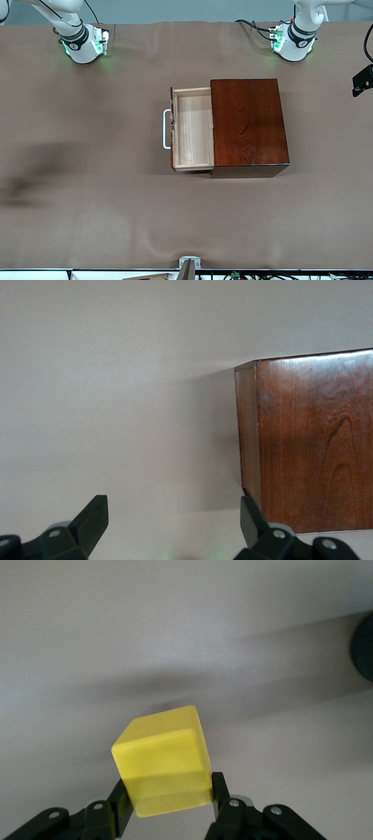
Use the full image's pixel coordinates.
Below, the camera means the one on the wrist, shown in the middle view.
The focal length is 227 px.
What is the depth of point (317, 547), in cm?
9.6
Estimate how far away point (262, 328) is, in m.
0.579
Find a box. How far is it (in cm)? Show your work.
Pixel: (308, 440)
Edges: (303, 356), (314, 531)
Apparent span = sqrt((314 - 303)**2 + (531 - 356)**2) = 175 px
Physical span ~ 33.8 cm
Distance from the camera = focal length * physical span / apparent span = 227 * 33.8 / 175 = 43.8 cm
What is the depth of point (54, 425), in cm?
64.2
